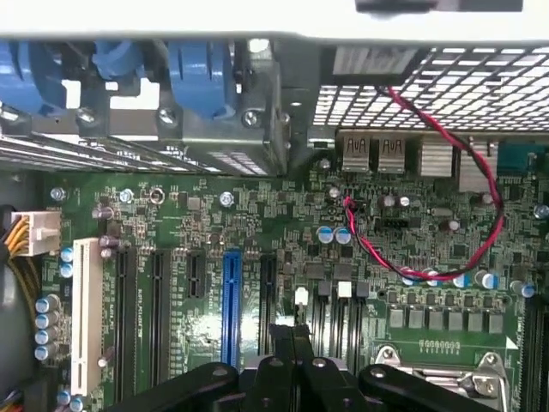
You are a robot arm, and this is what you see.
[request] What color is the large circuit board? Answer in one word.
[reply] Green
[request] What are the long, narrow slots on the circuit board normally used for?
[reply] They are used to plug expansion cards or memory modules into the board.
[request] Could you estimate how far the motherboard located at (258, 249) is from the camera?
[reply] 191 millimetres
[request] Camera distance of the surface at (431, 136)?
[reply] 154 millimetres
[request] Which is nearer to the camera, would you say: the surface at (533, 281) or the surface at (307, 99)?
[reply] The surface at (307, 99)
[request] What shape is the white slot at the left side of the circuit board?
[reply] It is a long, narrow rectangle.
